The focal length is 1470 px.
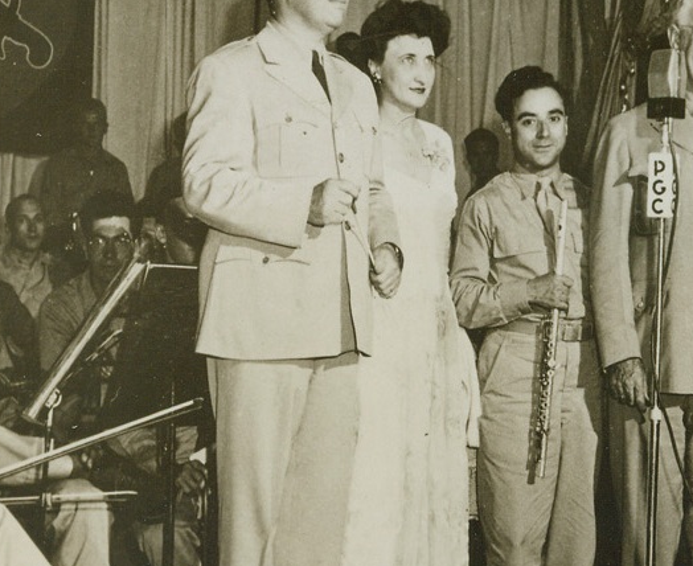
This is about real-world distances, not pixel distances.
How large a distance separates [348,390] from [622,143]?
1.10 m

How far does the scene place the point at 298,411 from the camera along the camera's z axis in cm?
366

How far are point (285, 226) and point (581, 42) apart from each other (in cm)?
293

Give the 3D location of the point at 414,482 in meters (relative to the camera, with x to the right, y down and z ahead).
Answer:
(0.19, 0.56, 4.12)

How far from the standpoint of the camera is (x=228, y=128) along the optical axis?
3591 millimetres

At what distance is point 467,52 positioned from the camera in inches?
266

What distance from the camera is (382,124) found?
4175 mm

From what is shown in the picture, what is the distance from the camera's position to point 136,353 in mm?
4316

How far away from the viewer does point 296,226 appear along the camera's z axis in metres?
3.55

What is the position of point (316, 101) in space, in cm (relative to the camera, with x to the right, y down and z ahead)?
(-7, -46, 372)

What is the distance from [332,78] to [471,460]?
1447 millimetres

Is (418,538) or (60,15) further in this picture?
(60,15)

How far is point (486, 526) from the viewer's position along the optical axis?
4.19 metres

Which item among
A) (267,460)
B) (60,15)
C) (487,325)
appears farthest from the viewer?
(60,15)

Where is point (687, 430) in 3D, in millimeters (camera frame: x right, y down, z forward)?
(961, 417, 4100)

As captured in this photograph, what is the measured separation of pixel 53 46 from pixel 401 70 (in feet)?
6.03

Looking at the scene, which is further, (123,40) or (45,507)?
(123,40)

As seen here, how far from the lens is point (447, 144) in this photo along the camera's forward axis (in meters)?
4.29

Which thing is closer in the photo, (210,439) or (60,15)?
(210,439)

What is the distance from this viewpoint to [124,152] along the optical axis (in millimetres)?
6526

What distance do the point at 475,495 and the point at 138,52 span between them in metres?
2.82

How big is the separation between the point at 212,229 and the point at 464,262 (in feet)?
3.05

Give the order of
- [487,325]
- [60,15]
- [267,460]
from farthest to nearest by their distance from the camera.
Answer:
[60,15] > [487,325] > [267,460]
